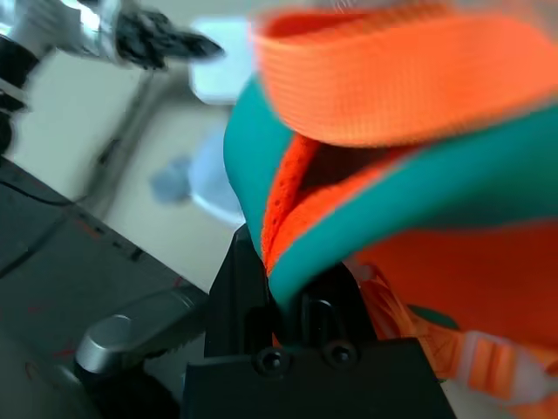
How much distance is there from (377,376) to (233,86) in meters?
0.48

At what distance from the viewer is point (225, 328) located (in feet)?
0.26

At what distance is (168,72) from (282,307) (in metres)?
0.63

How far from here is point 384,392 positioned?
0.211ft

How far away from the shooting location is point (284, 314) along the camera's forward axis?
0.291 feet

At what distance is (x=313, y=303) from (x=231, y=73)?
1.504 feet

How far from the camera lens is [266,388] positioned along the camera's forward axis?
6.4 centimetres

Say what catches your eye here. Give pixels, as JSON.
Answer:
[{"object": "backpack fabric", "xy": [366, 200]}]

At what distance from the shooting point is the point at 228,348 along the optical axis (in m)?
0.08

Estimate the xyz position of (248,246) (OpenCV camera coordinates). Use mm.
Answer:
(-8, 11, 103)

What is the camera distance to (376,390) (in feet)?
0.21

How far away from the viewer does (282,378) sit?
0.07m

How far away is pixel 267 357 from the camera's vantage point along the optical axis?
7.0 centimetres

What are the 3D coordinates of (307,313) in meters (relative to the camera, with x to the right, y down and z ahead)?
(0.008, 0.026, 0.086)
